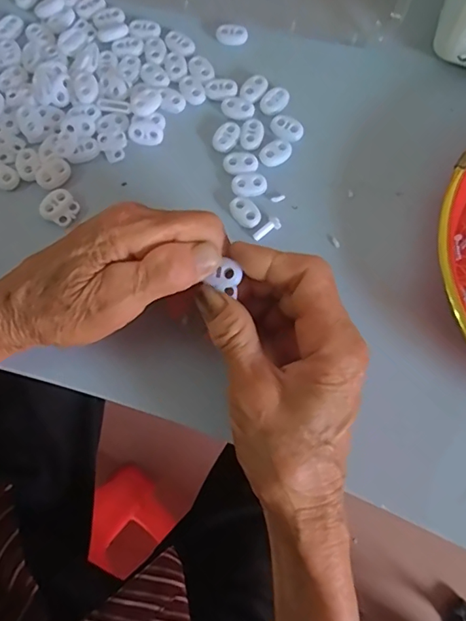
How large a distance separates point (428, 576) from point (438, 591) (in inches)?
1.15

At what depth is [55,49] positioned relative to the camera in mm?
335

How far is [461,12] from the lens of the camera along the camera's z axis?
0.990 ft

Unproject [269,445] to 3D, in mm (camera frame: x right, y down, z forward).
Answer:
(16, 58, 213)

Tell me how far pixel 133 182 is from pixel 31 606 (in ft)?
1.09

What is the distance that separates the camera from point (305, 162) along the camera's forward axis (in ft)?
1.06

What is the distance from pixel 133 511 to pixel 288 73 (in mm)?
641

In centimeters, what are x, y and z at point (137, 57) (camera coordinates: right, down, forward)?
(-6.6, -17.4, 33.9)

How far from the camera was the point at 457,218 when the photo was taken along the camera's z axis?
0.997 feet

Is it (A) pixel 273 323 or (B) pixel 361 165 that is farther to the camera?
(B) pixel 361 165

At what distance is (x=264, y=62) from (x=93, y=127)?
0.13 m

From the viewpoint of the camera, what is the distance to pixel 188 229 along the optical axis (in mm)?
232

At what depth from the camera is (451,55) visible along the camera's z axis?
0.33 meters

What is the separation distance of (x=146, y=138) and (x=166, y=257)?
13.4 centimetres

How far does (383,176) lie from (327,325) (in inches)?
5.92

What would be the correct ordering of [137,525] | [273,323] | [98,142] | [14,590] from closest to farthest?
[273,323] → [98,142] → [14,590] → [137,525]

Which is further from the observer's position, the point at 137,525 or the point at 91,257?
the point at 137,525

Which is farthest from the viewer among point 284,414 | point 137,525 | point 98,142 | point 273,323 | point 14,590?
point 137,525

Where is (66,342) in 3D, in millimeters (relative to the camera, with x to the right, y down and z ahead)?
(-79, 15, 235)

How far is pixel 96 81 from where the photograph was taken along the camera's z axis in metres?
0.33

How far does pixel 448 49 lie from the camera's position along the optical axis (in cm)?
32.7

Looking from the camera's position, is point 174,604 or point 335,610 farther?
point 174,604

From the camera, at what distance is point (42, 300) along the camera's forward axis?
0.745ft
